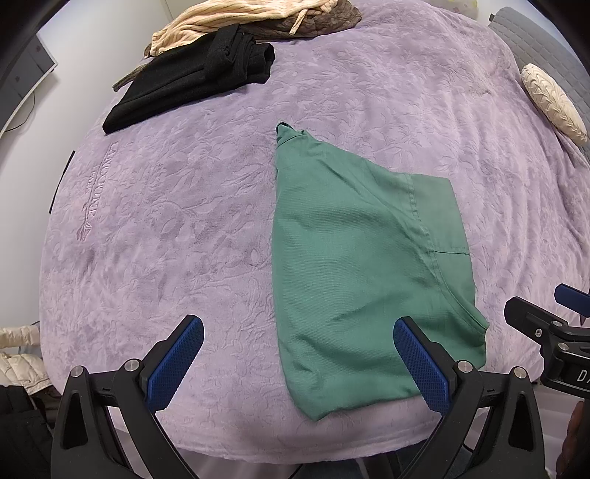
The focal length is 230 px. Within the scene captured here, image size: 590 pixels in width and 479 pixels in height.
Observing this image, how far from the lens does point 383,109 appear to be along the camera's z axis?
13.95 inches

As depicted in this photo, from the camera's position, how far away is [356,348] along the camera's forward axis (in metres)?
0.20

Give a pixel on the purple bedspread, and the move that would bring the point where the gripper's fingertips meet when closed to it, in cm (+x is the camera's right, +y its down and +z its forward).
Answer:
(184, 221), offset (-16.3, -7.7, 17.0)

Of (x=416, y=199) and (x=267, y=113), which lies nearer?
(x=416, y=199)

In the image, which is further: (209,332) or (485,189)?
(485,189)

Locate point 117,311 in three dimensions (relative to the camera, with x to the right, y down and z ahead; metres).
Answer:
(-0.274, 0.093, 0.260)

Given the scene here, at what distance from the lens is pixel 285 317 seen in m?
0.21

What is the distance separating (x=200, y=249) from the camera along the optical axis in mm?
287

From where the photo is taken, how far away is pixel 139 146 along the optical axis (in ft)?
1.16

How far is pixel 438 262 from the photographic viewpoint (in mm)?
229

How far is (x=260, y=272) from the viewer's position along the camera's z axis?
27.3cm

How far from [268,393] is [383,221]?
0.775 feet

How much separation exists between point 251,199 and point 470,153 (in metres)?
0.43

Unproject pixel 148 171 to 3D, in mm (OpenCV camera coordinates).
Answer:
(-267, -142, 330)

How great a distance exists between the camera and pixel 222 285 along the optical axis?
0.27 metres

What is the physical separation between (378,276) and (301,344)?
0.11m

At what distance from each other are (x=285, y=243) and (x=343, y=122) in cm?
25.7

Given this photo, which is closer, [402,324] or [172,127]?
[402,324]
